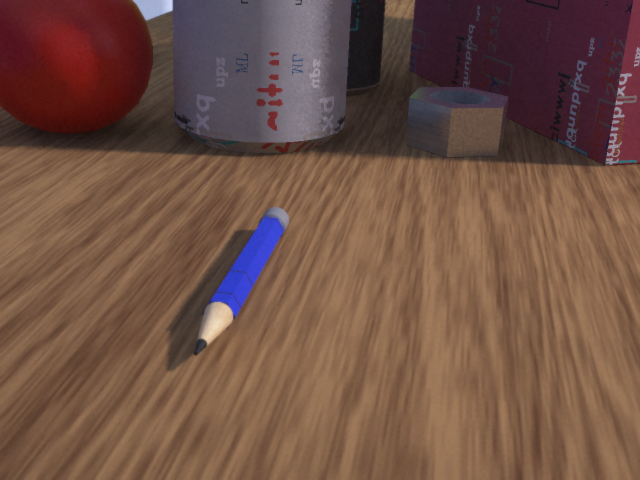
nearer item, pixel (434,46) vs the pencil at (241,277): pencil at (241,277)
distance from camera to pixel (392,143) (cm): 37.8
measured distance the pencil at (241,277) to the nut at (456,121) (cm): 16.1
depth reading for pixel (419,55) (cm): 51.3
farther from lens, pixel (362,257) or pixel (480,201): pixel (480,201)
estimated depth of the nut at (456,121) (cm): 35.7
